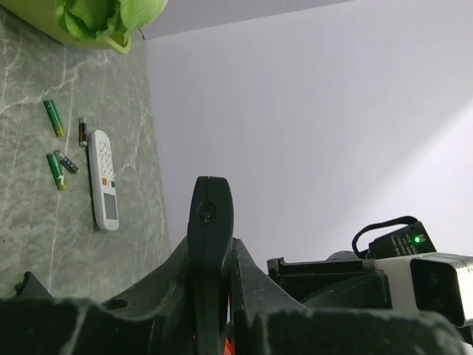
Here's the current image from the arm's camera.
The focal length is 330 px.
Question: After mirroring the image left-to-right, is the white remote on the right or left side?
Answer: Right

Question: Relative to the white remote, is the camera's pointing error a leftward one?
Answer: No

